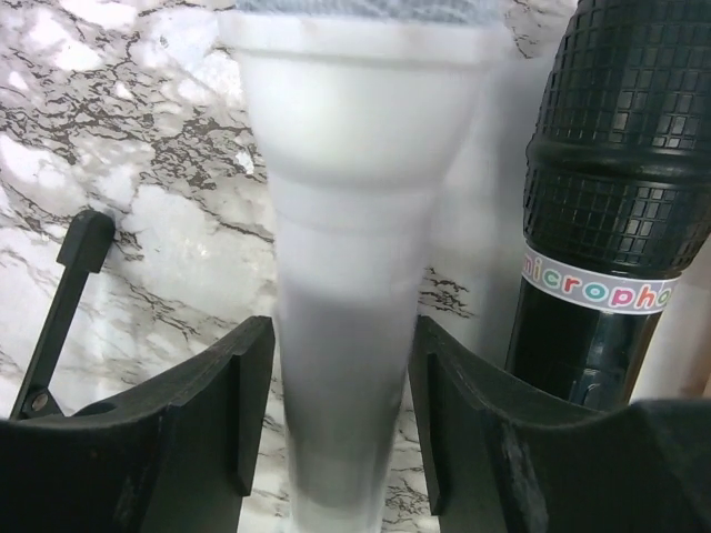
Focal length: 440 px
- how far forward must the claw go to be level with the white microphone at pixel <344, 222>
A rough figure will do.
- approximately 1 cm
